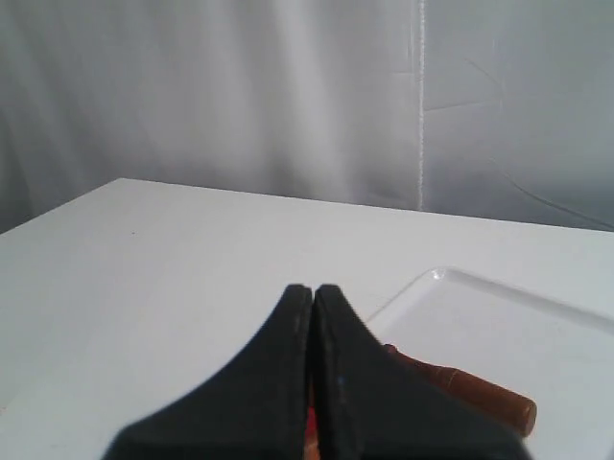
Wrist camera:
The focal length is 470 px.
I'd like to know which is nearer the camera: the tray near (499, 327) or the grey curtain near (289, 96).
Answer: the tray
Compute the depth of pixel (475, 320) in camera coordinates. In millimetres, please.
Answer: around 526 mm
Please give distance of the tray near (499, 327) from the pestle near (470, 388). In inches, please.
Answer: around 4.9 in
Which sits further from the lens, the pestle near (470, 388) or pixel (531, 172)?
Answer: pixel (531, 172)
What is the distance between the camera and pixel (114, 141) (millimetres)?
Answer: around 1257 mm
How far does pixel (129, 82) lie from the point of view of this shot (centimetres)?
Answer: around 111.7 cm
